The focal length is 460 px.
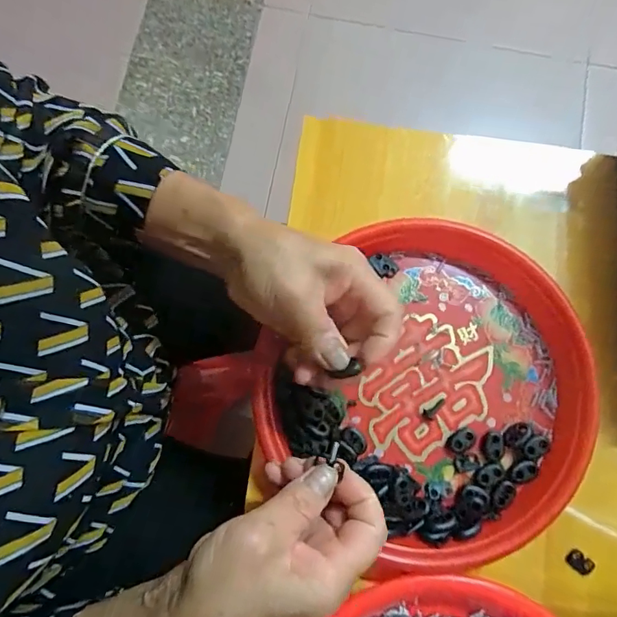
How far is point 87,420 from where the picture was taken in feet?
0.822

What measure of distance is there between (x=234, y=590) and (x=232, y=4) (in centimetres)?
114.3

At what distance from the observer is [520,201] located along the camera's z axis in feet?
1.381

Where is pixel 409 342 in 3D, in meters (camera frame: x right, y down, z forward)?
(0.077, 0.026, 0.347)

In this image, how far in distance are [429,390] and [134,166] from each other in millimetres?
260

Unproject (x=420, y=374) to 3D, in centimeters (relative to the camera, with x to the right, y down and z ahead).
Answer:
(8.5, 5.0, 34.2)

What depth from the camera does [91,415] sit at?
25.3 cm

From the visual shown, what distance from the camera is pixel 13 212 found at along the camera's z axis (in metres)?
0.225

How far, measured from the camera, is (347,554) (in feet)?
0.744

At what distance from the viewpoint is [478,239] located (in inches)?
13.17

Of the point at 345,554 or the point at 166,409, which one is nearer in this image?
the point at 345,554

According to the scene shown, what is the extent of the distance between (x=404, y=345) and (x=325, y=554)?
0.539ft

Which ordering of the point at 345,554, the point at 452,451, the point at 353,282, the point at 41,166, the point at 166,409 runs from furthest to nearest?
the point at 166,409, the point at 452,451, the point at 41,166, the point at 353,282, the point at 345,554

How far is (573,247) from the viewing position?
0.427 metres

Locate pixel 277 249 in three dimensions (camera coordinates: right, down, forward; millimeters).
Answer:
(-17, -33, 257)

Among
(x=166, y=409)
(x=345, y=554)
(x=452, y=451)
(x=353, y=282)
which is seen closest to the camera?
(x=345, y=554)

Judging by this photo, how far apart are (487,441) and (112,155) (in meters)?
0.327

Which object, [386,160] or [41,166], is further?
[386,160]

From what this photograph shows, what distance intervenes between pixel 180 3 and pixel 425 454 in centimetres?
109.5

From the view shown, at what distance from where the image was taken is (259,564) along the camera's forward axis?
8.36 inches

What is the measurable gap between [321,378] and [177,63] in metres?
0.950

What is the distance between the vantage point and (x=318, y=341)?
0.266 metres
